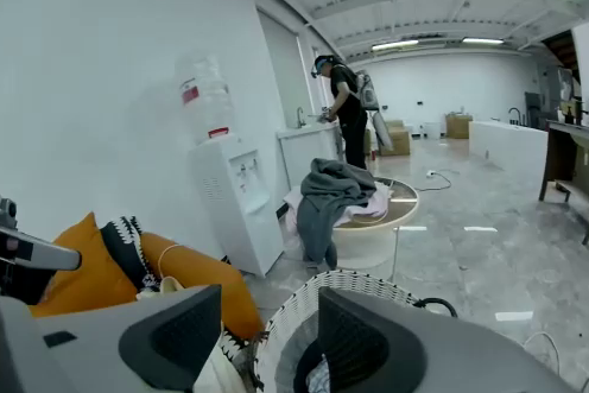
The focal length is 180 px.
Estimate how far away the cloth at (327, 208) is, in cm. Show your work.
Actual span ≈ 36.3 cm
Edge pixels: (306, 251), (349, 165)
Apparent span = √((349 - 306)² + (251 - 165)²) = 96 px
Depth = focal length × actual span / apparent span = 180 × 36.3 / 96 = 68.1 cm
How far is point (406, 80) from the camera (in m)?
3.797
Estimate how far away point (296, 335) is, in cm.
45.1
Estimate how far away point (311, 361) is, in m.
0.459
